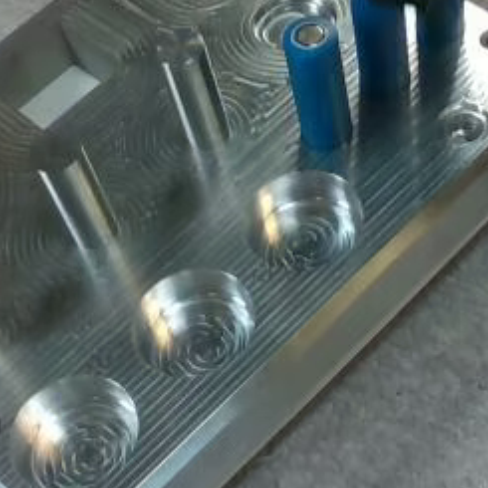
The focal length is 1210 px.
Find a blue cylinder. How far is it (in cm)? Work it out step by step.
Pixel: (311, 42)
Opposite edges: (306, 18), (332, 149)
Size in pixels = √((332 − 306)² + (149 − 18)²) = 134 px
Real size ≈ 4.5 cm
Depth = focal length × real size / size in pixels = 1210 × 4.5 / 134 = 40.6 cm
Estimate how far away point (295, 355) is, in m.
0.374
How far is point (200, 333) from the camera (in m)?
0.378
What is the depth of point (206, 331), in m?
0.378
